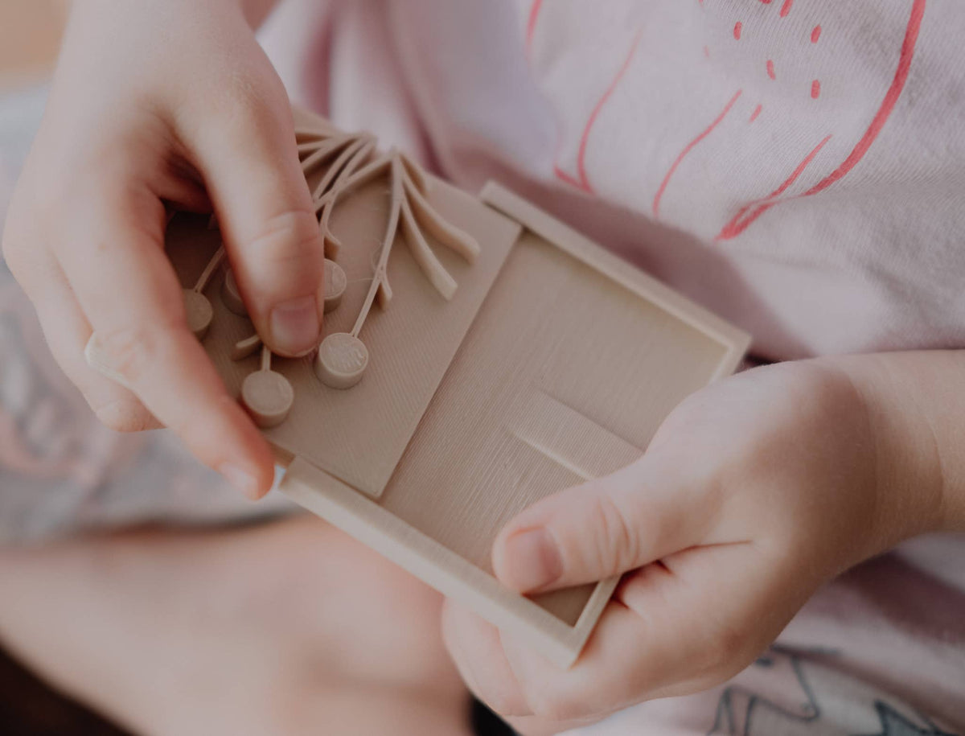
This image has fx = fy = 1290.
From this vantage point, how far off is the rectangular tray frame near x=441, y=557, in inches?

Approximately 10.1 inches

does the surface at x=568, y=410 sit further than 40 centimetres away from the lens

No

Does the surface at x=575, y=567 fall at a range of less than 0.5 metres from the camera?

Yes

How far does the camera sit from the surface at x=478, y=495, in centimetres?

Approximately 26.9 centimetres

